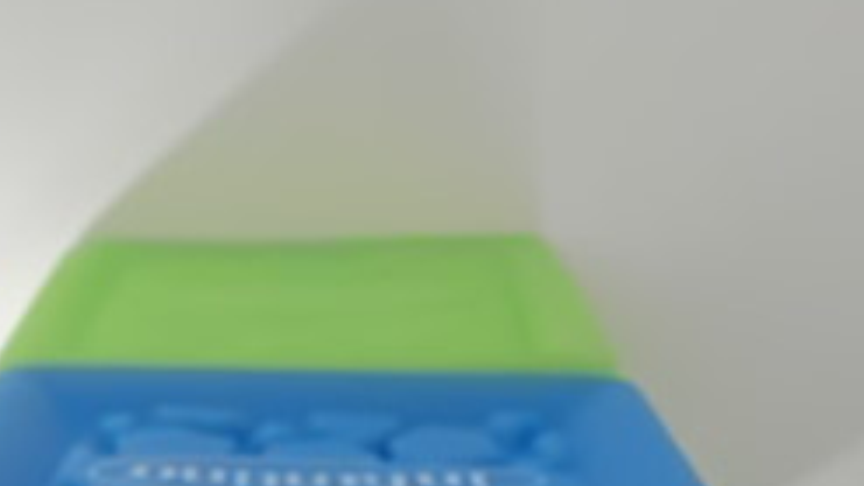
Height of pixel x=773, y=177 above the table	0.0 cm
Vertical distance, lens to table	19.8 cm
